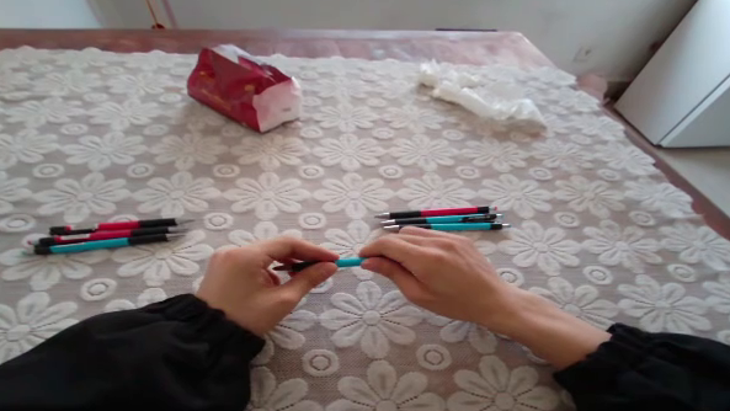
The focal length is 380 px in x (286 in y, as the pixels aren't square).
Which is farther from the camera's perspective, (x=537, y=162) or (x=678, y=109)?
(x=678, y=109)

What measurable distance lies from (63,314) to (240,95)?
37.2 cm

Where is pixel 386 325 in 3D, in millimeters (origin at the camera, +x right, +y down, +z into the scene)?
(19, 139, 313)

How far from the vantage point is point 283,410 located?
247 mm

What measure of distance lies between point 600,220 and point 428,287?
0.281 m

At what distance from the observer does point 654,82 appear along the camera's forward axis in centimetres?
193.2

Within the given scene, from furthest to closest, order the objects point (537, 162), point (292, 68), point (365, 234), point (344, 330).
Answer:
point (292, 68) > point (537, 162) > point (365, 234) > point (344, 330)

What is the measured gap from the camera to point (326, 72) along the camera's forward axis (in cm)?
69.7

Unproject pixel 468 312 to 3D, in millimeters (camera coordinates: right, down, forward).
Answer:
(83, 111, 281)

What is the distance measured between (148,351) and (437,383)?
211mm

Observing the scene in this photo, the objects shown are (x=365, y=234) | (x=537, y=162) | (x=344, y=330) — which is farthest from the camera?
(x=537, y=162)

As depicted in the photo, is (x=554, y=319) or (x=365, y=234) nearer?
(x=554, y=319)

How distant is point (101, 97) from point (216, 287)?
1.588ft

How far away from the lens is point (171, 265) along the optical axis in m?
0.359

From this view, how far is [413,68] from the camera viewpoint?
2.393 feet

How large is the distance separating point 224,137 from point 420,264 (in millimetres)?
366

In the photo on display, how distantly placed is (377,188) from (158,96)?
0.367 metres

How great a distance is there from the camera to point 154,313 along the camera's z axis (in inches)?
9.92

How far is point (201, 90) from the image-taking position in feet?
1.842

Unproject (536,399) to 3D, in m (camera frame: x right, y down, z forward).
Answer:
(0.139, 0.204, 0.261)

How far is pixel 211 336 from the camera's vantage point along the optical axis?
9.32 inches

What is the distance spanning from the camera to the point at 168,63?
686 millimetres

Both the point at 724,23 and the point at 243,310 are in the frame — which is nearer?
the point at 243,310
